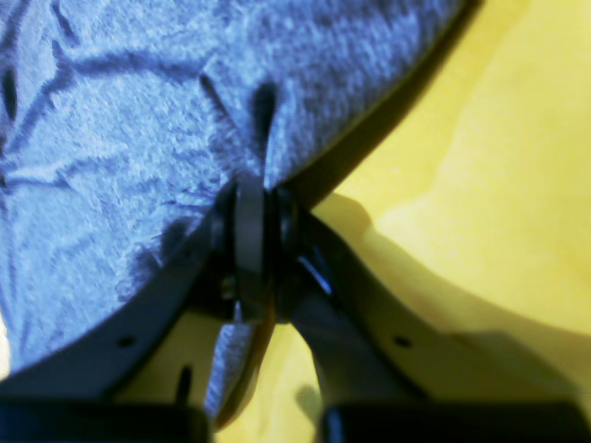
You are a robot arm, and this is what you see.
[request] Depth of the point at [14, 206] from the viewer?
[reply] about 393 mm
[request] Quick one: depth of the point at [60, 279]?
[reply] about 298 mm
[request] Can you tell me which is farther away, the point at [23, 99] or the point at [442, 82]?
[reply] the point at [23, 99]
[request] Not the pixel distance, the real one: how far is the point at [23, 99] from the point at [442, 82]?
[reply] about 397 mm
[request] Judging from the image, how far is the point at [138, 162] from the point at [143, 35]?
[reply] about 64 mm
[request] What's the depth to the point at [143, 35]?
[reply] about 169 mm
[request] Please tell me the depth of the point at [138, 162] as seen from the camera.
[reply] about 179 mm
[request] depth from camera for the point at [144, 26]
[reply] about 170 mm
